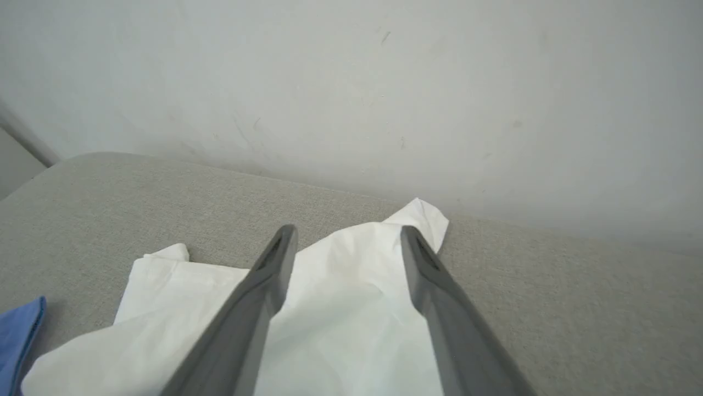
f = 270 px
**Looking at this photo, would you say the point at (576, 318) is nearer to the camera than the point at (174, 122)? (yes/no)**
yes

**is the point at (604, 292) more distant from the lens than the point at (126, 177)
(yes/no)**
no

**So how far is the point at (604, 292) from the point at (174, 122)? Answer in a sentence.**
The distance is about 615 mm.

